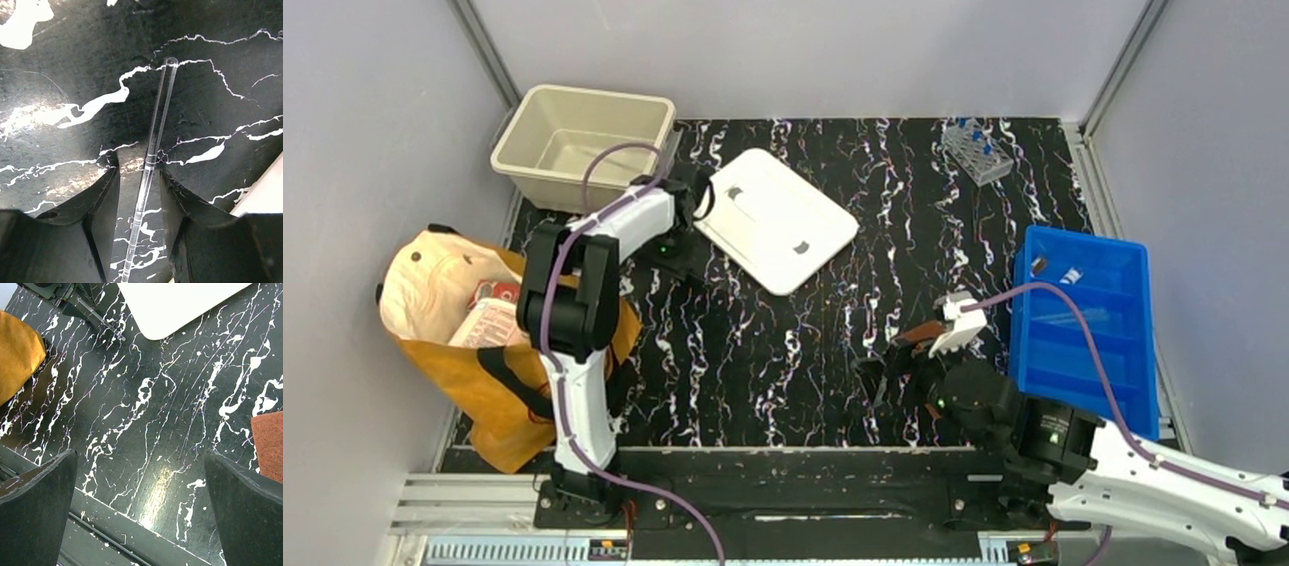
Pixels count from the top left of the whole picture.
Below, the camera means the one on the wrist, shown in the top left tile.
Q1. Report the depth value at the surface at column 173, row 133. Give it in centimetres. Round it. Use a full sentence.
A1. Looking through the camera, the surface at column 173, row 133 is about 14 cm away.

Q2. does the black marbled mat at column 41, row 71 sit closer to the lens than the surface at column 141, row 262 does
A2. yes

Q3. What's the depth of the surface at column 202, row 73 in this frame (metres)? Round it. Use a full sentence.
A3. From the lens, the surface at column 202, row 73 is about 0.13 m away.

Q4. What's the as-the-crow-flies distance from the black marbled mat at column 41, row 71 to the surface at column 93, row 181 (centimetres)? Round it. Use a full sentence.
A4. As the crow flies, the black marbled mat at column 41, row 71 to the surface at column 93, row 181 is 7 cm.

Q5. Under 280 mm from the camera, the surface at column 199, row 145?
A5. yes

